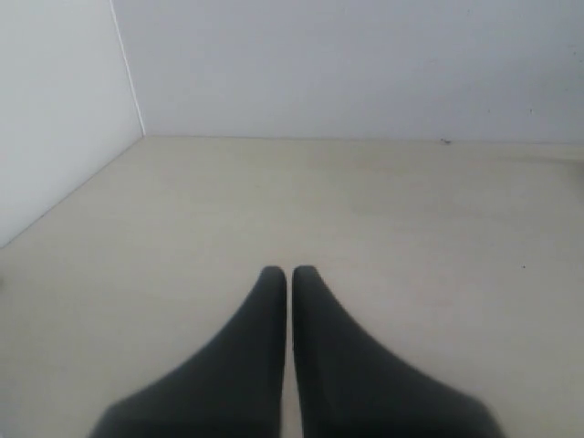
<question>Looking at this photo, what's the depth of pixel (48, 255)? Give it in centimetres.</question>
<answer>Around 50.8 cm.</answer>
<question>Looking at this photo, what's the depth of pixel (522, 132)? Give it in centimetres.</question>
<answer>Around 66.0 cm.</answer>
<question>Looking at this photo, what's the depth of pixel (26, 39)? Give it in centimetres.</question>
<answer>Around 55.2 cm.</answer>
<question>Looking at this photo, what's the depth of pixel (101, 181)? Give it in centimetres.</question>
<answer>Around 66.5 cm.</answer>
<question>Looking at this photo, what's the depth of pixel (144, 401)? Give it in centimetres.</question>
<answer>Around 6.1 cm.</answer>
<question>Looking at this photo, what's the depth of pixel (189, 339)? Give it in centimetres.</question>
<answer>Around 37.7 cm.</answer>
